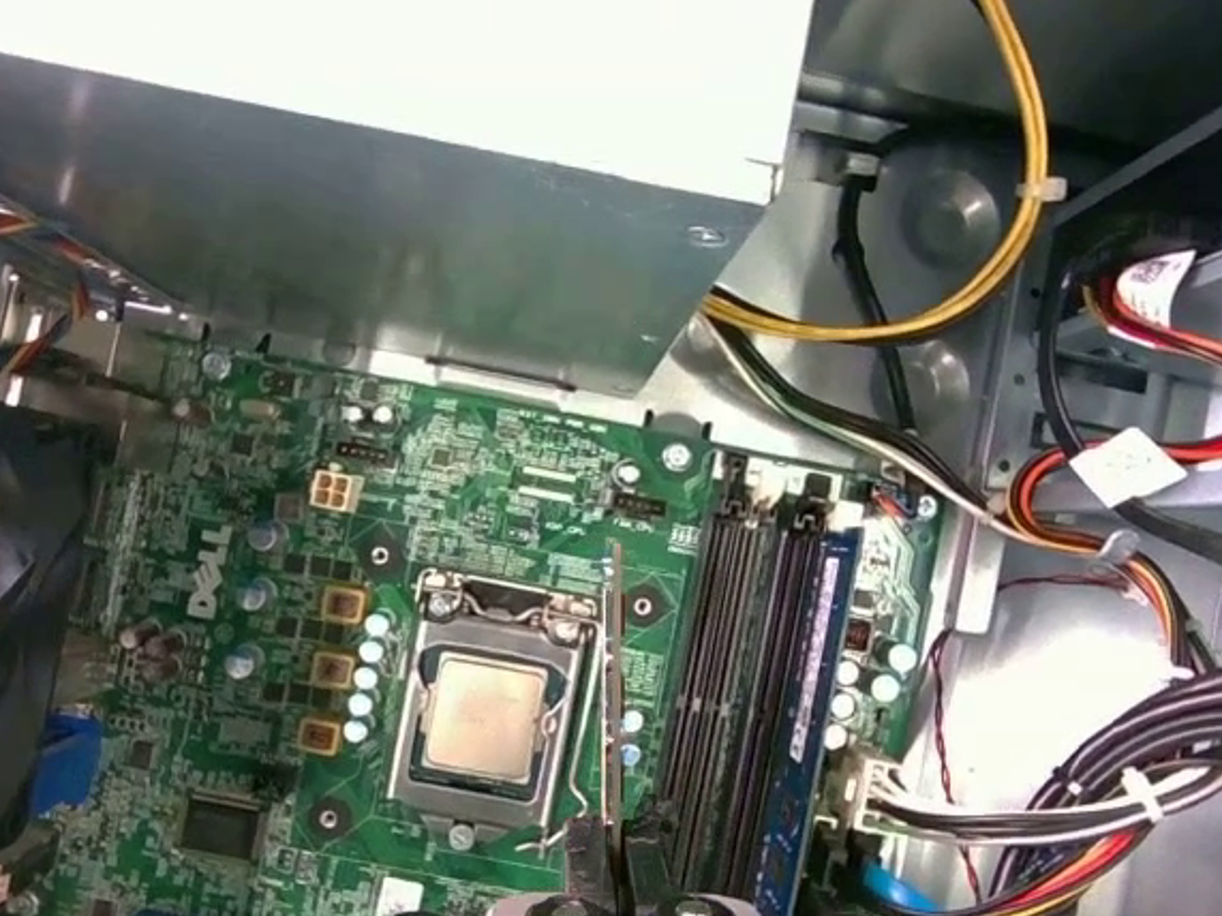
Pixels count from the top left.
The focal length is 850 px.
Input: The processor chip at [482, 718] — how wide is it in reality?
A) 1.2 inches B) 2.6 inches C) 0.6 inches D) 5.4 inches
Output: A
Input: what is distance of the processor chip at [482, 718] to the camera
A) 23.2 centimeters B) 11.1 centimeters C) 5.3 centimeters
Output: A
